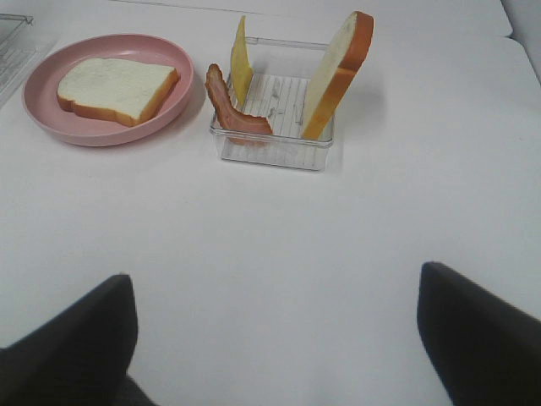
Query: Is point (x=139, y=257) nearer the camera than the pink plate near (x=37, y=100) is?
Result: Yes
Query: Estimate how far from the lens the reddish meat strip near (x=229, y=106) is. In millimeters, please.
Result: 466
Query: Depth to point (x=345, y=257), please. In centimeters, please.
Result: 40.2
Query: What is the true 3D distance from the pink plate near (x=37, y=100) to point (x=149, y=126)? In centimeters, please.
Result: 15.4
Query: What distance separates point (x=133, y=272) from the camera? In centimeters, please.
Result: 39.0
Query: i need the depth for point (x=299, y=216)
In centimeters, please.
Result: 43.3
